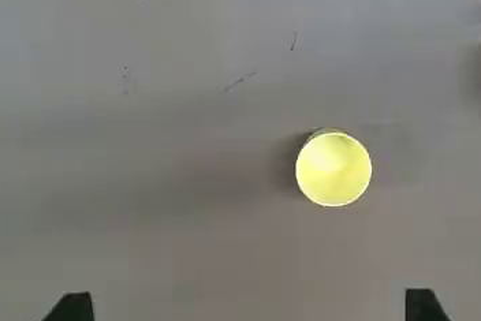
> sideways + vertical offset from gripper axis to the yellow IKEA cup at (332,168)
Right: 5.8 centimeters / down: 5.3 centimeters.
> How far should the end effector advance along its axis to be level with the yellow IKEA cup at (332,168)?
38.4 centimeters.
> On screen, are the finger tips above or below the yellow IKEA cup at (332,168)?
Below.
